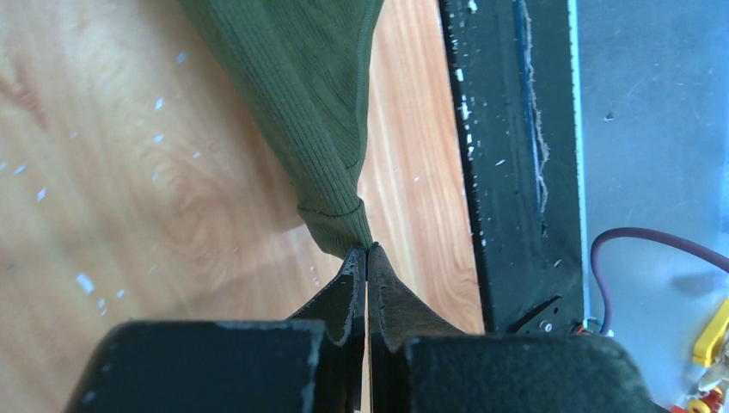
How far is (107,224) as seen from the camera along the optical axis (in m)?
0.151

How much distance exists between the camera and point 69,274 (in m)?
0.147

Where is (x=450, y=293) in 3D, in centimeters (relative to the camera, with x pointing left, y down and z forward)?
(-5.6, 6.0, 26.5)

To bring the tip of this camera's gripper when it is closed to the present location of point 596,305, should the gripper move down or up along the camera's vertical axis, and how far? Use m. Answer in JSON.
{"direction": "down", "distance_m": 0.079}

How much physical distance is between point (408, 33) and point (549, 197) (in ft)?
0.587

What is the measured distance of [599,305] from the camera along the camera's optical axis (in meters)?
0.377

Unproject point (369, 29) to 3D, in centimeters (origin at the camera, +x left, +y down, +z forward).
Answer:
(0.1, -8.9, 18.4)

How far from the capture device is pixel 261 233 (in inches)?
7.32

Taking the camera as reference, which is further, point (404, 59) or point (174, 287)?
point (404, 59)

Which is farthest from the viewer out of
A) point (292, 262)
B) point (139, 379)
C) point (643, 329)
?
point (643, 329)

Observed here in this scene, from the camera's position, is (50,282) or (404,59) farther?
(404,59)

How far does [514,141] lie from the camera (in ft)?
0.895

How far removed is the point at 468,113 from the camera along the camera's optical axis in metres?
0.246

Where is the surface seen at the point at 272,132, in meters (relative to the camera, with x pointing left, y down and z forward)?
(0.036, -0.028, 0.135)

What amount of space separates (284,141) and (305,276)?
9.3 cm

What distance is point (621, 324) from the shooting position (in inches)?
16.56

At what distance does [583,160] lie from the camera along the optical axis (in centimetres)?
32.0

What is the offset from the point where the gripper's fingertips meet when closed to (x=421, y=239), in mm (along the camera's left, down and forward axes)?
(-34, 2, 93)

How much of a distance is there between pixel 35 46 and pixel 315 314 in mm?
143

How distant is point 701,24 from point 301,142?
1.616 feet

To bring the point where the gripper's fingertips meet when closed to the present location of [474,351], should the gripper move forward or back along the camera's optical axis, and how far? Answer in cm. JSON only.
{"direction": "back", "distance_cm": 11.6}

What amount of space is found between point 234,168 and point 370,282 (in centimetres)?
10.1

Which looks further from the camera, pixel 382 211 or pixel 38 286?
pixel 382 211

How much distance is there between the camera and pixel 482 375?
3.2 centimetres

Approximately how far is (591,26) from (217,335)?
1.177 feet

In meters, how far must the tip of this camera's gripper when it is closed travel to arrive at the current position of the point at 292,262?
0.064

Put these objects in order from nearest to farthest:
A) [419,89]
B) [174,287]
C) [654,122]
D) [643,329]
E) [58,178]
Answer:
1. [58,178]
2. [174,287]
3. [419,89]
4. [654,122]
5. [643,329]
